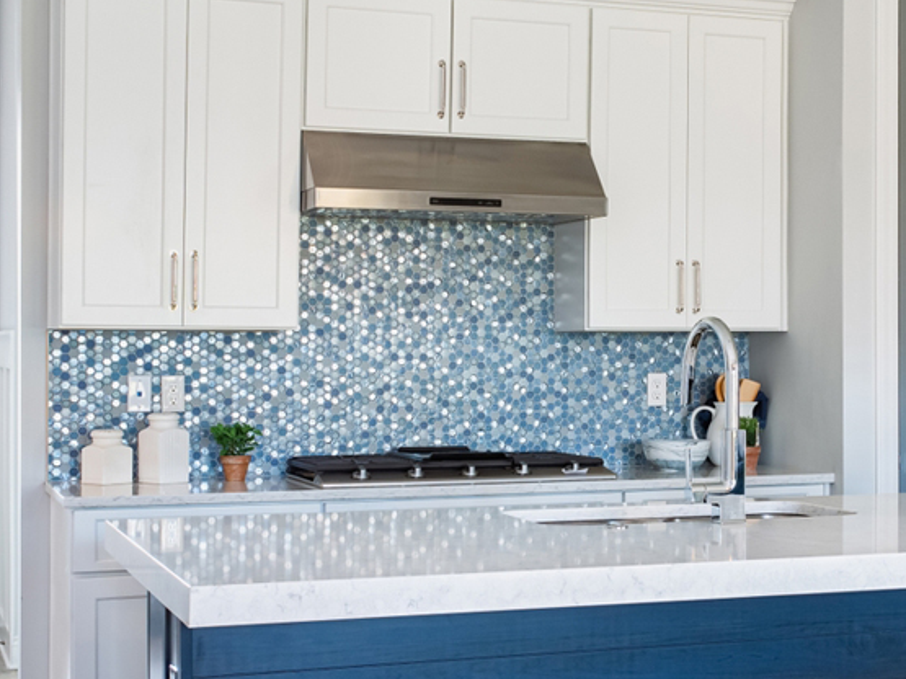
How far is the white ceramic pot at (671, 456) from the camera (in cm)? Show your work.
Opposite edges: (643, 453), (708, 454)
Physical size ≈ 21.3 cm
Apparent size = √((708 − 643)² + (454 − 453)²) = 65 px
Focal length ≈ 1360 px
Depth = focal length × physical size ÷ apparent size = 1360 × 21.3 ÷ 65 = 445.7 cm
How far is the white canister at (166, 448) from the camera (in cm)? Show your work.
Opposite edges: (163, 412), (163, 483)
Physical size ≈ 20.9 cm
Apparent size = 483 − 412 = 71 px
Depth = focal length × physical size ÷ apparent size = 1360 × 20.9 ÷ 71 = 400.3 cm
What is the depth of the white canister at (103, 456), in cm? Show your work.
Opposite edges: (106, 428), (106, 485)
Physical size ≈ 16.3 cm
Apparent size = 485 − 428 = 57 px
Depth = focal length × physical size ÷ apparent size = 1360 × 16.3 ÷ 57 = 388.9 cm
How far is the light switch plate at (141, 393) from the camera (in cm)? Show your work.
Opposite edges: (139, 373), (139, 412)
Physical size ≈ 12.0 cm
Apparent size = 412 − 373 = 39 px
Depth = focal length × physical size ÷ apparent size = 1360 × 12.0 ÷ 39 = 418.5 cm
